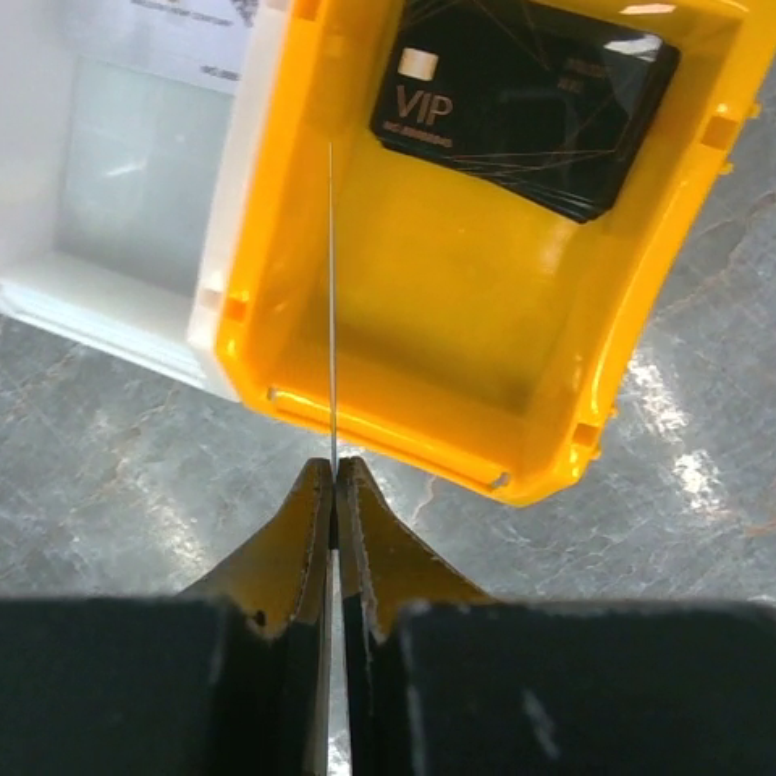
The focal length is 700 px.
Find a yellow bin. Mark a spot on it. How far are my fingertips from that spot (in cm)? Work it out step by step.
Where the fingertips would meet: pixel (337, 471), depth ≈ 14.9 cm
Yellow bin: pixel (495, 298), depth ≈ 27.6 cm
Forward = object depth - fingertip depth = 27.6 - 14.9 = 12.7 cm
Right of the fingertips ≈ 6.2 cm
Down from the fingertips ≈ -5.4 cm
Distance = √(forward² + right² + down²) = √(12.7² + 6.2² + (-5.4)²) = 15.1 cm
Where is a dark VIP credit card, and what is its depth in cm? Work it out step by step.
Pixel: (524, 84)
Edge pixels: (397, 44), (642, 138)
Apparent size = √((642 - 397)² + (138 - 44)²) = 262 px
Physical size ≈ 8.8 cm
Depth = focal length · physical size / apparent size = 700 · 8.8 / 262 = 23.5 cm
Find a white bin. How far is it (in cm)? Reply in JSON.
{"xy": [71, 154], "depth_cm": 29.7}
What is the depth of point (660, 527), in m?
0.29
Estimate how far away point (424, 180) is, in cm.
26.6
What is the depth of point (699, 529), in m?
0.29
